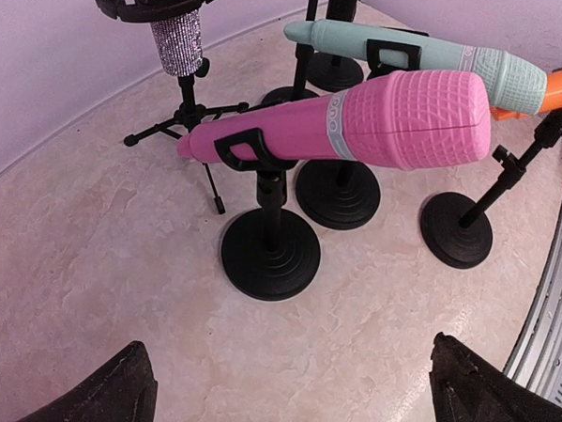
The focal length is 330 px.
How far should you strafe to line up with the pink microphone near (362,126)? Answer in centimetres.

Probably 3.0 centimeters to the right.

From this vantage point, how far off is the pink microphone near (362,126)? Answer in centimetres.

Close to 13.5 centimeters.

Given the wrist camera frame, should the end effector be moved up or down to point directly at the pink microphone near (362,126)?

Looks like up.

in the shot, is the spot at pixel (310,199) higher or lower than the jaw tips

The spot at pixel (310,199) is higher in the shot.

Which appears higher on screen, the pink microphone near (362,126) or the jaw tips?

The pink microphone near (362,126) is higher in the image.

